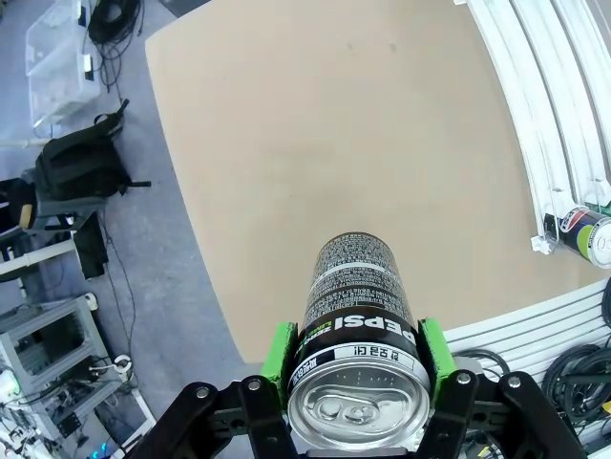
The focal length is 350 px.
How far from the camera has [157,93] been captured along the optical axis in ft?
1.665

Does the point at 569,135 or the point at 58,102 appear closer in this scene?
the point at 569,135

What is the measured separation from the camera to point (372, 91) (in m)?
0.432

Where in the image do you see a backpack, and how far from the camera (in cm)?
[80,167], 128.6 cm

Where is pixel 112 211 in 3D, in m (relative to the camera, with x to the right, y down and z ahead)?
(-1.022, -0.115, 1.649)

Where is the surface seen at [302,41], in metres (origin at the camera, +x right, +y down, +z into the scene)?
(-0.003, -0.270, 0.437)

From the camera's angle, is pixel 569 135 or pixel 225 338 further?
pixel 225 338

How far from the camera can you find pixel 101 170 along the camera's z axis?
1380 millimetres

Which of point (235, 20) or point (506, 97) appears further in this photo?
point (235, 20)

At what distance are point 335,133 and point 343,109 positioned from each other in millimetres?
35

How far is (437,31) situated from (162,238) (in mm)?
1509

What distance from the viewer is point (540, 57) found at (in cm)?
35.4

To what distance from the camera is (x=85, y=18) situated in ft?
4.670

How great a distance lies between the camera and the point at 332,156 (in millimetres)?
464

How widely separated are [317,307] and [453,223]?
36.3 centimetres

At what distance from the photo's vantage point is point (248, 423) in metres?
0.087

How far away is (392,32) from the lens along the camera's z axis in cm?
40.7

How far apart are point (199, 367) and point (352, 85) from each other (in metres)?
1.696
